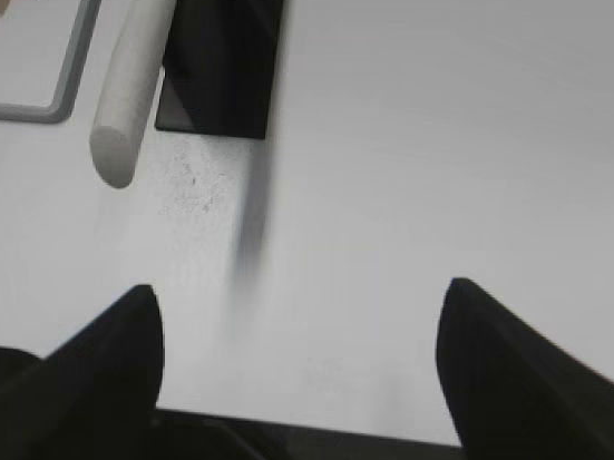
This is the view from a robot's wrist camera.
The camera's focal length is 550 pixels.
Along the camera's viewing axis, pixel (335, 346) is 337 mm out.
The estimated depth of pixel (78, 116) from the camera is 386 mm.
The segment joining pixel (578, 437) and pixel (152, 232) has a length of 323 mm.
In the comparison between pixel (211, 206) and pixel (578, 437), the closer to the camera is pixel (578, 437).
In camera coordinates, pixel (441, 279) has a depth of 347 mm.
